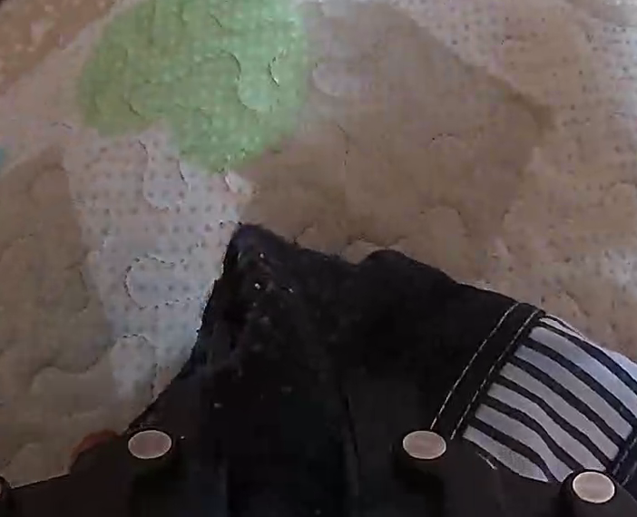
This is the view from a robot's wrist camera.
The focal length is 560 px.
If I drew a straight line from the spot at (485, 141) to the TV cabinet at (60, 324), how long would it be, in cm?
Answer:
No TV cabinet visible
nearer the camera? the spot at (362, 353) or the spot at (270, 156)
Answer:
The spot at (362, 353)
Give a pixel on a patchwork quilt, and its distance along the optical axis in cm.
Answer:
(378, 2), 17.5 centimetres
